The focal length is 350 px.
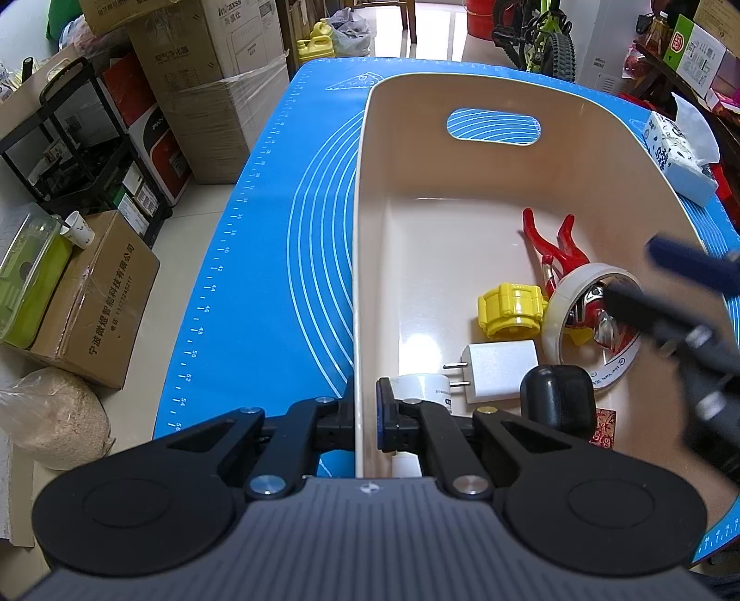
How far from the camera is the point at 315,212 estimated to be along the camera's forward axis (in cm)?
29.3

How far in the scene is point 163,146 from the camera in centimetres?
80.9

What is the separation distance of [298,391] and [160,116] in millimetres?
967

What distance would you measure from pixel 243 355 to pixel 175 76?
32.18 inches

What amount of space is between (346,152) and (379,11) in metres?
2.439

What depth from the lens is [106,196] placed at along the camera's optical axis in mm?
654

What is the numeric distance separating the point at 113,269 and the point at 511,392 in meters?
0.838

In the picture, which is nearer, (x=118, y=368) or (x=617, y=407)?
(x=617, y=407)

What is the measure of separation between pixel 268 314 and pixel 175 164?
94.7cm

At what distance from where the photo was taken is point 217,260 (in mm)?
276

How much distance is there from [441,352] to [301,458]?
0.169 metres

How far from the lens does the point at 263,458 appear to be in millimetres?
67

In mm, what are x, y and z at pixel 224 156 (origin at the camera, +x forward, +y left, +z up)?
(872, 429, 431)

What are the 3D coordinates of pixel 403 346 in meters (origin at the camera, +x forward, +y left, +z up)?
(0.231, -0.021, -0.028)

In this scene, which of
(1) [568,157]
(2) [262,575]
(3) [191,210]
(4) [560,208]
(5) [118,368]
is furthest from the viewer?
(3) [191,210]

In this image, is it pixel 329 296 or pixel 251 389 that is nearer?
pixel 251 389

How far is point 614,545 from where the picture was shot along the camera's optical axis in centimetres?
3.5

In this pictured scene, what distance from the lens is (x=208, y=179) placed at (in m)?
0.967

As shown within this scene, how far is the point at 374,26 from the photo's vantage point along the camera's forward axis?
5.314 feet

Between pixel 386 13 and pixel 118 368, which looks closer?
pixel 118 368

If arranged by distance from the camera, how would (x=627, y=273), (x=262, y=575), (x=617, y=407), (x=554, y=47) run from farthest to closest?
(x=554, y=47) > (x=617, y=407) > (x=627, y=273) > (x=262, y=575)

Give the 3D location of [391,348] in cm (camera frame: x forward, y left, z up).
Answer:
(23.0, -1.3, -2.9)

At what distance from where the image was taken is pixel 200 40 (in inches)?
20.96
